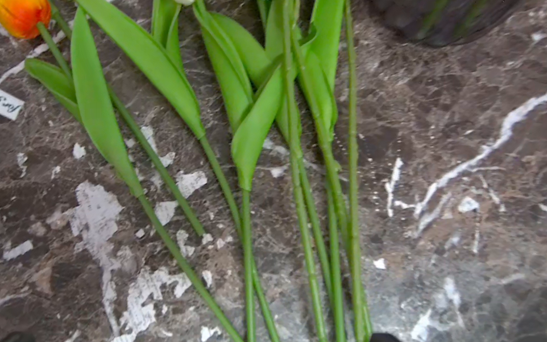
Tell me the distance from the viewpoint to the spot at pixel [224, 337].
8.5 inches
How far does the spot at pixel [52, 37] sit from the spot at pixel [224, 337]?
8.4 inches
Can you tell how far the spot at pixel [52, 37] is from the camera?
8.1 inches
What is the distance between the camera and the spot at pixel [299, 281]?
9.1 inches
How far into the scene is the spot at pixel [538, 96], counting from the camera?
11.6 inches
depth of the spot at pixel [229, 206]
9.0 inches
How far is the spot at pixel [538, 96] located from the spot at pixel [222, 181]?
9.3 inches
What's the distance between the spot at pixel [204, 23] and the spot at pixel [299, 281]?
6.5 inches
